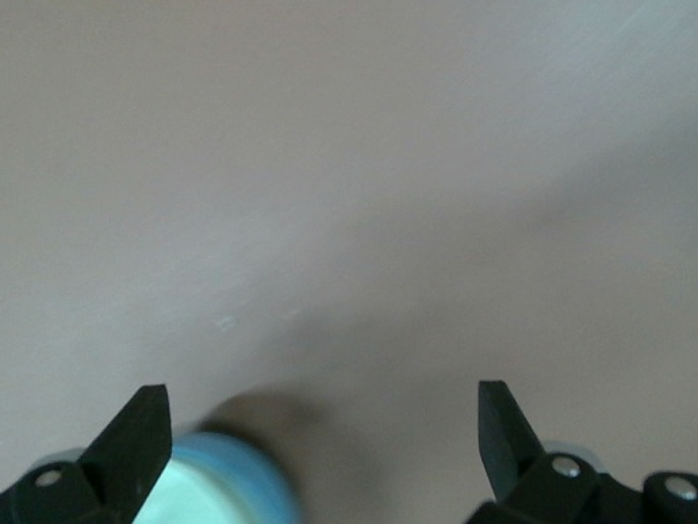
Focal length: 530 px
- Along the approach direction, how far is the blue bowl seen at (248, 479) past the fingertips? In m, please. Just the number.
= 0.129
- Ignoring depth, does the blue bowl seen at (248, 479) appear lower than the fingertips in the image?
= yes
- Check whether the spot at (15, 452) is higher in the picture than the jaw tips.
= no
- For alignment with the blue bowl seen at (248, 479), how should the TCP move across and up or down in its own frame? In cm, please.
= 5.3 to the left, then 11.9 down
